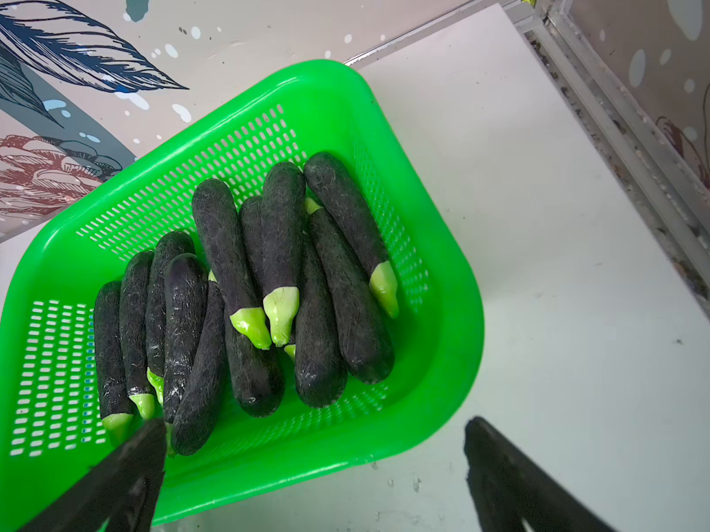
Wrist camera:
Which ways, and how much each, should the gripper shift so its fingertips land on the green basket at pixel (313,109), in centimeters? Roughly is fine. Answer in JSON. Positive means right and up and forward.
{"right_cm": 0, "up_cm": 8, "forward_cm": 22}

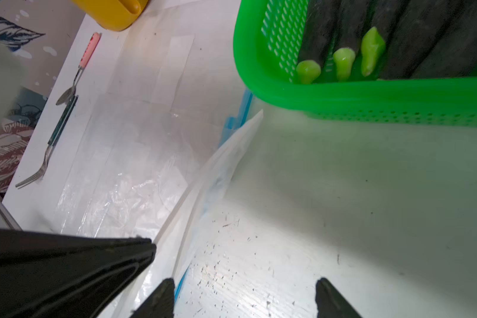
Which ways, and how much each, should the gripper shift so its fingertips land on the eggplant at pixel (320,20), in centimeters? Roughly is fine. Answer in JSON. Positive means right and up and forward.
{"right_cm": 8, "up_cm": 13, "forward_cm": 19}

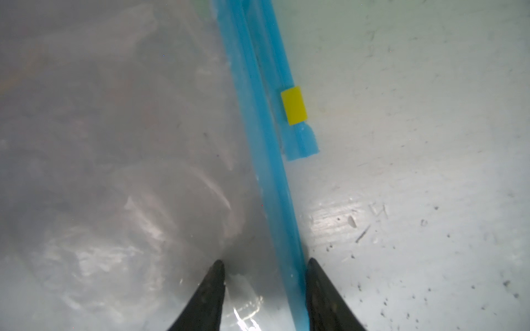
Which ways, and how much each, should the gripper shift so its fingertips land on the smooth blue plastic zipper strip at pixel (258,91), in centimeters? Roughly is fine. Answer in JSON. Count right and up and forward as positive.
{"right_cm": 0, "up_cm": 8, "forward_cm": 2}

